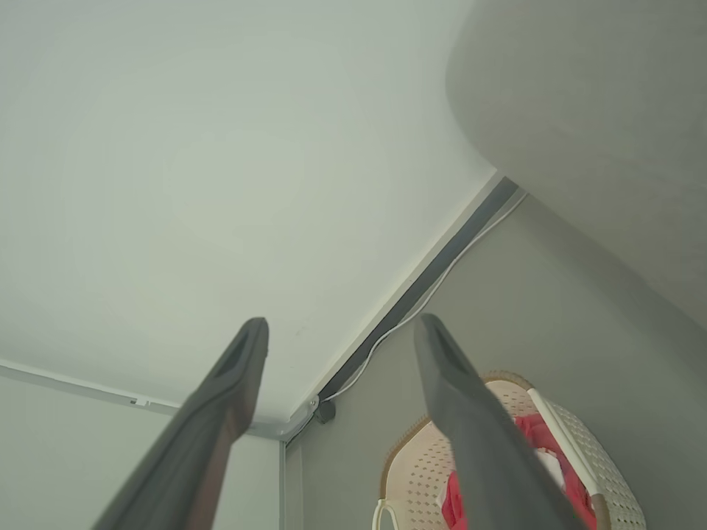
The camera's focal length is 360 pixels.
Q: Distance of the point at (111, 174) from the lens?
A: Around 62.3 centimetres.
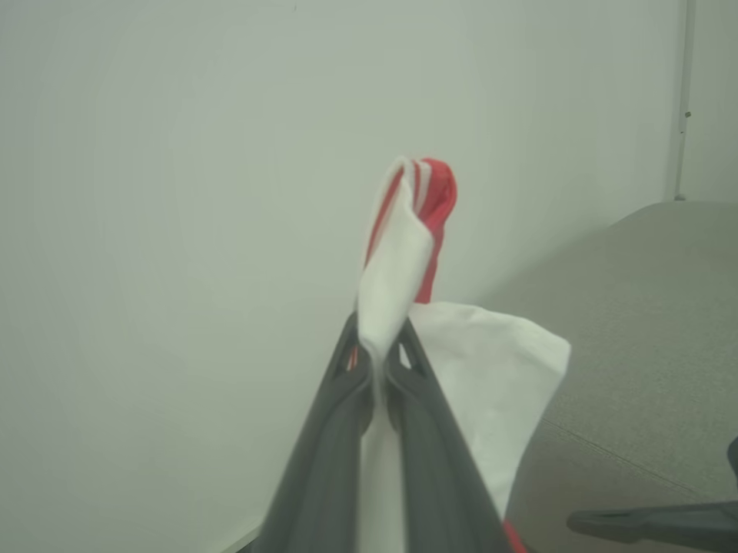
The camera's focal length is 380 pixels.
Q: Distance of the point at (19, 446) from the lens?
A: Around 45.6 centimetres.
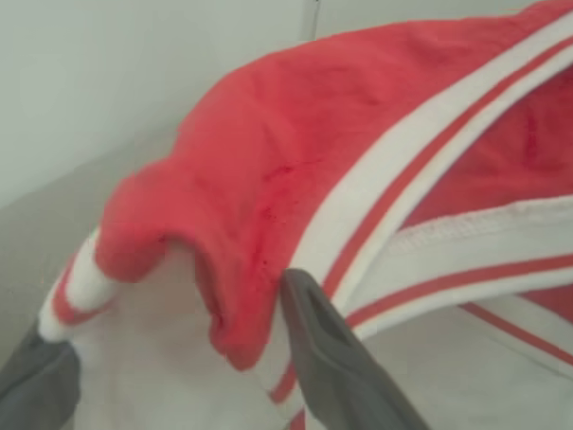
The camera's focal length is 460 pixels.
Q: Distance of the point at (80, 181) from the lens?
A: Around 57.2 centimetres.
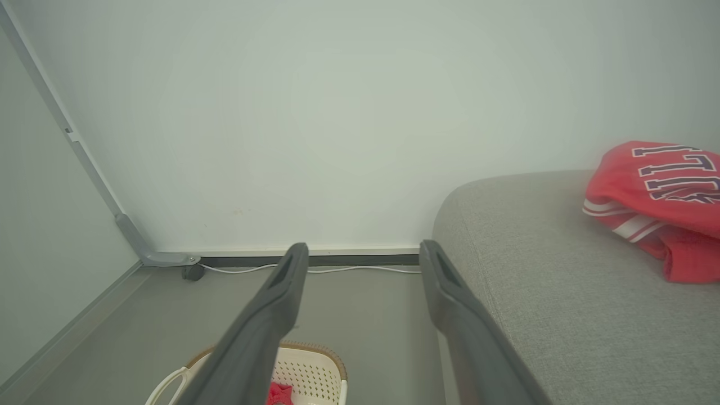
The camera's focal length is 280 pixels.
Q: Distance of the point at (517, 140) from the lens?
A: Around 63.2 centimetres.
